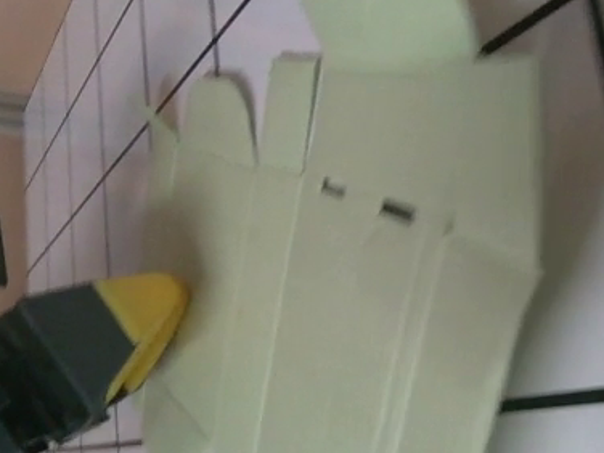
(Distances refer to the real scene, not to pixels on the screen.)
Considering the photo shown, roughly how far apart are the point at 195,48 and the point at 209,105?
0.042 meters

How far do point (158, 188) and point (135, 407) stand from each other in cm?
14.3

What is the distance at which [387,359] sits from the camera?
0.689 ft

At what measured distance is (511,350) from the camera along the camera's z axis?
0.549 feet

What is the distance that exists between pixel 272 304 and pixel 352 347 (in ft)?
0.197

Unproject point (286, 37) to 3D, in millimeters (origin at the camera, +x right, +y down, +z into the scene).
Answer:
(-6, -80, 283)

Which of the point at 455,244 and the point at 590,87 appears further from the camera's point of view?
the point at 455,244

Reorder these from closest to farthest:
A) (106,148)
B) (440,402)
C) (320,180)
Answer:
(440,402) < (320,180) < (106,148)

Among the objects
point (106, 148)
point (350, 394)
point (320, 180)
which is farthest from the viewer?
point (106, 148)

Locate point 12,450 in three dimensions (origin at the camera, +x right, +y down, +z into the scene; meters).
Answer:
(-0.123, 0.095, 0.270)

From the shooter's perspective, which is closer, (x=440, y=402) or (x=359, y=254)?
(x=440, y=402)

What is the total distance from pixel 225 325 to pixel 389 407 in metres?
0.127

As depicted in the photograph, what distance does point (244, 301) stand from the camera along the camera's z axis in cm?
30.0

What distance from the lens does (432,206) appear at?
0.198m

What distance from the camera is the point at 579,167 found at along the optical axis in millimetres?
155

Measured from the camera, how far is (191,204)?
358mm

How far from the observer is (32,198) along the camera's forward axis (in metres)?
0.736

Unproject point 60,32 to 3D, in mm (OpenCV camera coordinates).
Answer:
(-236, -188, 663)

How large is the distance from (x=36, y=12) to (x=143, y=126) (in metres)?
0.343

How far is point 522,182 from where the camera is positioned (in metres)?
0.170

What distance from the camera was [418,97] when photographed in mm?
208

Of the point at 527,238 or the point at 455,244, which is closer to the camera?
the point at 527,238

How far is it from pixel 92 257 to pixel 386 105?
363mm
